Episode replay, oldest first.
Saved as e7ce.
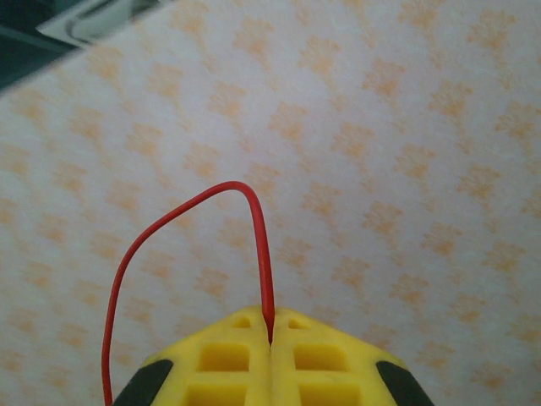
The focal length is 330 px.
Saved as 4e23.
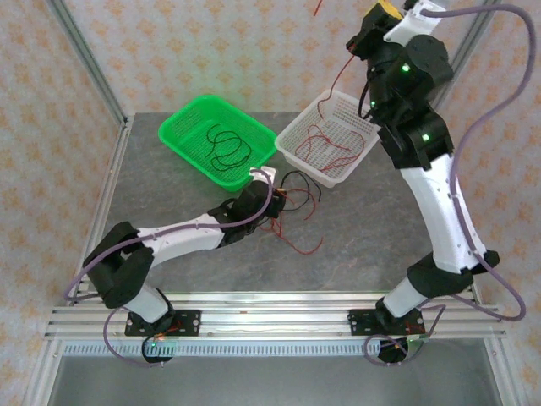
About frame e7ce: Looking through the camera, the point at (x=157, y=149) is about 50 cm away.
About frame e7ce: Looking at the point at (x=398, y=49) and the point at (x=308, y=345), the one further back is the point at (x=398, y=49).
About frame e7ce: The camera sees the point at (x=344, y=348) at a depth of 7 cm.
